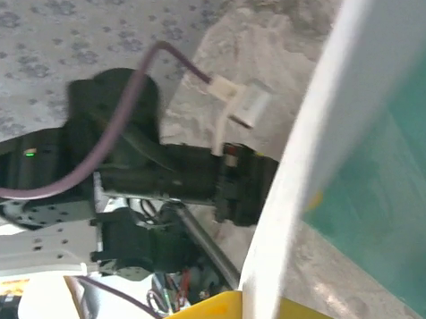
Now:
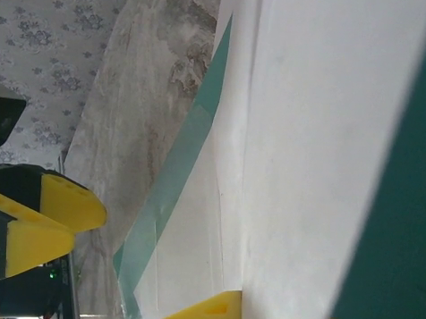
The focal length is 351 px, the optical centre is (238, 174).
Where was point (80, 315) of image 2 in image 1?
[231, 261]
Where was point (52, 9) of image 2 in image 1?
[147, 21]
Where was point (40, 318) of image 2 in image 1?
[177, 273]
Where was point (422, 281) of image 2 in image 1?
out of view
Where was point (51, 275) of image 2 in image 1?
[183, 238]
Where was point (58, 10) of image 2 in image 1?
[152, 22]
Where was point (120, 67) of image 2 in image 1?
[229, 71]
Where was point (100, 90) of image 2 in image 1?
[198, 90]
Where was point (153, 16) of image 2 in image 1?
[273, 34]
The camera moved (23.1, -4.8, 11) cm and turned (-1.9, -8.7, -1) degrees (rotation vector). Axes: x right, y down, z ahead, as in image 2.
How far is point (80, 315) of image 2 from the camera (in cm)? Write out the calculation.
Match in image 1: (231, 261)
Lens distortion: small
Corrected for the turn = (231, 261) rotated by (1.9, 8.7, 1) degrees = (283, 250)
Disparity in x = 283 − 80 = 203 px
Pixels from centre = 283 − 238 = 45 px
Depth = (focal length × move right − pixels from centre × move ahead) ÷ disparity = (351 × 23.1 − 45 × 11) ÷ 203 = (8108.1 − 495) ÷ 203 = 7613.1 ÷ 203 = 37.5 cm
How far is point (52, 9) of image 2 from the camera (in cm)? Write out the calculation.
Match in image 1: (147, 21)
Lens distortion: small
Corrected for the turn = (147, 21) rotated by (1.9, 8.7, 1) degrees = (204, 10)
Disparity in x = 204 − 52 = 152 px
Pixels from centre = 204 − 238 = -34 px
Depth = (focal length × move right − pixels from centre × move ahead) ÷ disparity = (351 × 23.1 − (-34) × 11) ÷ 152 = (8108.1 − (-374)) ÷ 152 = 8482.1 ÷ 152 = 55.8 cm
